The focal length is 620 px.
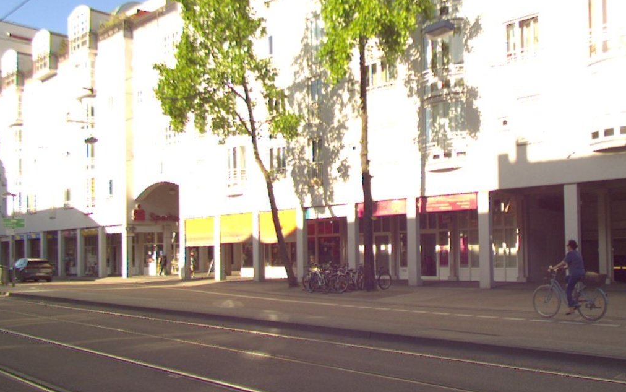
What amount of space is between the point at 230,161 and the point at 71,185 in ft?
64.0

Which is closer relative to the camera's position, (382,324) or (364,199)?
(382,324)

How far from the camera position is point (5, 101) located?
55523 mm

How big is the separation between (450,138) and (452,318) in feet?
36.7

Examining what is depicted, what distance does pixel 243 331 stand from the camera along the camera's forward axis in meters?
12.4

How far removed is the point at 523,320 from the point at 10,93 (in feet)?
172

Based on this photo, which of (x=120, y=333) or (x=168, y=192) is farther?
(x=168, y=192)

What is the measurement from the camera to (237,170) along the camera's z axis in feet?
106

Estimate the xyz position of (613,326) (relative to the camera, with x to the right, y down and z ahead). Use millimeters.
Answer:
(5451, 2281, 10656)

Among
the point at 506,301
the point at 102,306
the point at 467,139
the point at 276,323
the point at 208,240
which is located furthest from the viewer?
the point at 208,240

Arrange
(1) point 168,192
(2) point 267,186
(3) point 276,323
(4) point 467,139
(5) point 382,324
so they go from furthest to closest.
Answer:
(1) point 168,192 → (2) point 267,186 → (4) point 467,139 → (3) point 276,323 → (5) point 382,324

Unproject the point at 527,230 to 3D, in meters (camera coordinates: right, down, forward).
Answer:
(8.58, 1.31, 23.98)

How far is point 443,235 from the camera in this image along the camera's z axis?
2690 cm

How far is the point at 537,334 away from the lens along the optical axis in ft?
31.1

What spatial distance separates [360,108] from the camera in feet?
72.2

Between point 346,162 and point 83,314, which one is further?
point 346,162

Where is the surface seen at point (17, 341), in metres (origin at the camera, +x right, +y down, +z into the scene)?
(-5.50, 2.65, 11.92)

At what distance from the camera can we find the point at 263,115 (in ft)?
102

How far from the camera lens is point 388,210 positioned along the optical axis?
25302 mm

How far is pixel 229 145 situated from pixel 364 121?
1243 centimetres

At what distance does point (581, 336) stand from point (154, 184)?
111 feet

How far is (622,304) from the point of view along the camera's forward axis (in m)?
14.7

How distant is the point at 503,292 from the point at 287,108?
1459cm
